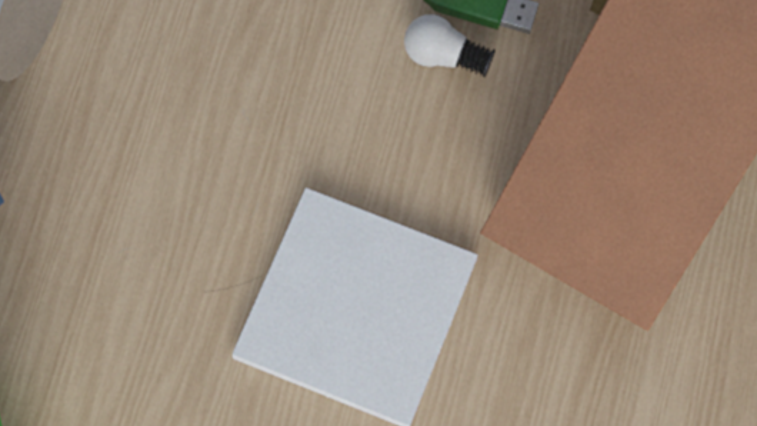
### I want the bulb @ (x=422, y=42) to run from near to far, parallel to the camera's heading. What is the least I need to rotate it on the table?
72°

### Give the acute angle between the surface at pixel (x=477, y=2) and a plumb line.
90°

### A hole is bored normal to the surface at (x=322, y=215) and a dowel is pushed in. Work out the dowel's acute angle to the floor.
90°

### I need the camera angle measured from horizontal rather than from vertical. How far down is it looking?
71°

